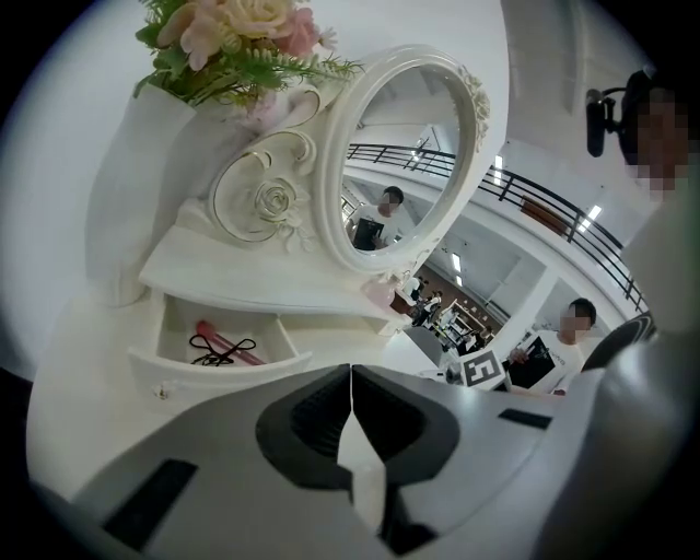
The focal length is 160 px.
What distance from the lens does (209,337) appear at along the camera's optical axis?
0.554 ft

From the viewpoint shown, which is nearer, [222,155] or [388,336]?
[222,155]

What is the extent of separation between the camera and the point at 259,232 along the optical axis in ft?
0.802

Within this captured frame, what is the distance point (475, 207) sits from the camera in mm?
2131

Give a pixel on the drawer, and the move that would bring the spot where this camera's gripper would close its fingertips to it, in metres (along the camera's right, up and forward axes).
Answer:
(218, 374), offset (-0.107, -0.018, -0.013)

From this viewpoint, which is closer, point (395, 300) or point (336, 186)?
point (336, 186)

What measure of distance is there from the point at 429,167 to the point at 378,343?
4.330 meters

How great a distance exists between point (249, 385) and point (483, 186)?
364.5 centimetres

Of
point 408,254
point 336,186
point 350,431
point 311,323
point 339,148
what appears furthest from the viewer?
point 408,254

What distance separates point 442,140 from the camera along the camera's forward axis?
2.939 m

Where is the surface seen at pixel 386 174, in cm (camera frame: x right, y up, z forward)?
(89.5, 253.7, 346.0)

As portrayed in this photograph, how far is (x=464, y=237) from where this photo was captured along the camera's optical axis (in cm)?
302.9

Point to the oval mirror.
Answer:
(411, 164)

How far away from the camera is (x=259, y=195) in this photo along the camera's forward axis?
202mm

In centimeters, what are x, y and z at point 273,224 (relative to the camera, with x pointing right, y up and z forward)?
(-12.0, 9.2, 24.6)

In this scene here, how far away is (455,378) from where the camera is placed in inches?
8.57

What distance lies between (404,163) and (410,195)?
4.747ft

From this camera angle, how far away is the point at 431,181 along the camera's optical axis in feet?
8.886

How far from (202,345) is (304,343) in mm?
177

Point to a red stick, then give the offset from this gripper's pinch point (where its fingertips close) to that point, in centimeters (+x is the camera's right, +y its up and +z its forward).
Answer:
(208, 333), offset (-18.8, -1.3, 6.0)
